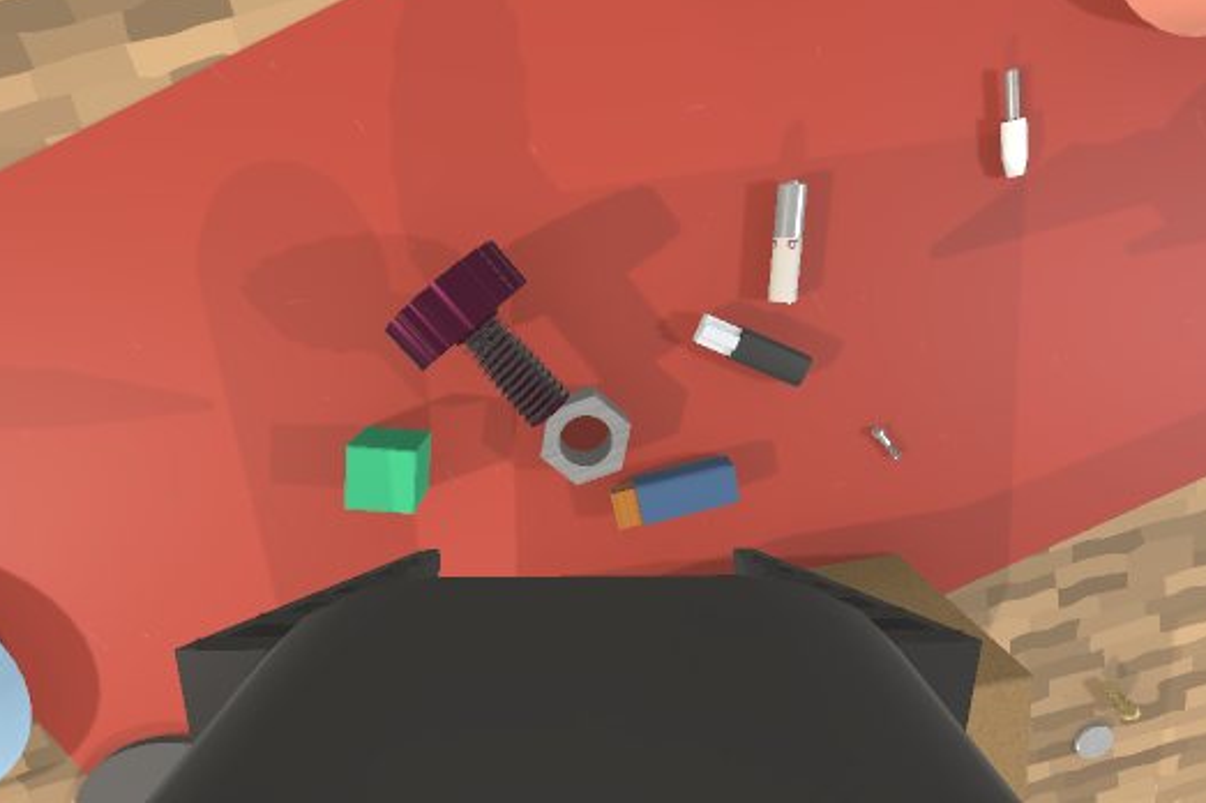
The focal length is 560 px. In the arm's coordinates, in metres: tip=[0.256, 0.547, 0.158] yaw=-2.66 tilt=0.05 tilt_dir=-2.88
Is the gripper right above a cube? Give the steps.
Cube: pixel (388, 469)
Going straight down, the gripper lands at: (575, 415)
Error right in the image ≈ -0.069 m
Error up in the image ≈ -0.013 m
Image right, in the arm's axes = (cos(yaw), sin(yaw)) = (cos(-2.66), sin(-2.66)) = (-0.886, -0.463)
Image up, in the arm's axes = (-sin(yaw), cos(yaw)) = (0.463, -0.886)
Move = error right · image right + error up · image up = -0.069 · (-0.886, -0.463) + (-0.013) · (0.463, -0.886) = (0.055, 0.043) m
New position = tip + move = (0.256, 0.547) + (0.055, 0.043) = (0.311, 0.590) m
Length of the move = √(0.055² + 0.043²) = 0.070 m
Lined up (within 0.02 m)? 0.070 ≥ 0.02, so no
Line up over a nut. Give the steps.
Nut: pixel (591, 458)
Going straight down, the gripper lands at: (575, 415)
Error right in the image ≈ 0.006 m
Error up in the image ≈ -0.016 m
Image right, in the arm's axes = (cos(yaw), sin(yaw)) = (cos(-2.66), sin(-2.66)) = (-0.886, -0.463)
Image up, in the arm's axes = (-sin(yaw), cos(yaw)) = (0.463, -0.886)
Move = error right · image right + error up · image up = 0.006 · (-0.886, -0.463) + (-0.016) · (0.463, -0.886) = (-0.013, 0.011) m
New position = tip + move = (0.256, 0.547) + (-0.013, 0.011) = (0.243, 0.558) m
Length of the move = √((-0.013)² + 0.011²) = 0.017 m
Lined up before the move (within 0.02 m)? 0.017 < 0.02, so yes
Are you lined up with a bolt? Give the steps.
Bolt: pixel (492, 344)
Going straight down, the gripper lands at: (575, 415)
Error right in the image ≈ -0.029 m
Error up in the image ≈ 0.035 m
Image right, in the arm's axes = (cos(yaw), sin(yaw)) = (cos(-2.66), sin(-2.66)) = (-0.886, -0.463)
Image up, in the arm's axes = (-sin(yaw), cos(yaw)) = (0.463, -0.886)
Move = error right · image right + error up · image up = -0.029 · (-0.886, -0.463) + 0.035 · (0.463, -0.886) = (0.042, -0.018) m
New position = tip + move = (0.256, 0.547) + (0.042, -0.018) = (0.298, 0.529) m
Length of the move = √(0.042² + (-0.018)²) = 0.046 m
Lined up (within 0.02 m)? 0.046 ≥ 0.02, so no
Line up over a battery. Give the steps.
Battery: pixel (787, 241)
Going straight down, the gripper lands at: (575, 415)
Error right in the image ≈ 0.080 m
Error up in the image ≈ 0.070 m
Image right, in the arm's axes = (cos(yaw), sin(yaw)) = (cos(-2.66), sin(-2.66)) = (-0.886, -0.463)
Image up, in the arm's axes = (-sin(yaw), cos(yaw)) = (0.463, -0.886)
Move = error right · image right + error up · image up = 0.080 · (-0.886, -0.463) + 0.070 · (0.463, -0.886) = (-0.038, -0.099) m
New position = tip + move = (0.256, 0.547) + (-0.038, -0.099) = (0.218, 0.448) m
Length of the move = √((-0.038)² + (-0.099)²) = 0.106 m
Lined up before the move (within 0.02 m)? 0.106 ≥ 0.02, so no
